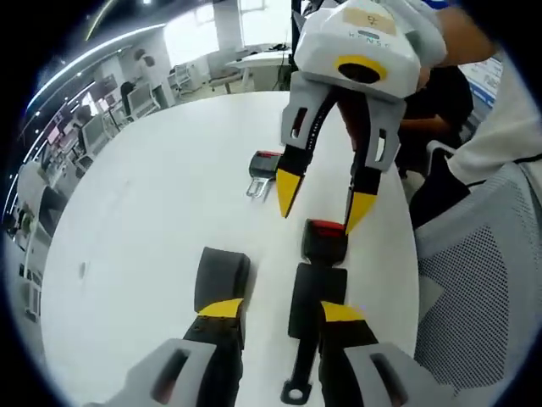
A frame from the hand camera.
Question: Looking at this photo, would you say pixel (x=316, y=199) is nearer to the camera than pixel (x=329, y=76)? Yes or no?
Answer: No.

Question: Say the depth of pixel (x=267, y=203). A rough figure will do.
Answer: 24 cm.

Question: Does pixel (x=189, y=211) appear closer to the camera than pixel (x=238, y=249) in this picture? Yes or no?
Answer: No.

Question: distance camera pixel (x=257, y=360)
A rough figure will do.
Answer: 14 cm.

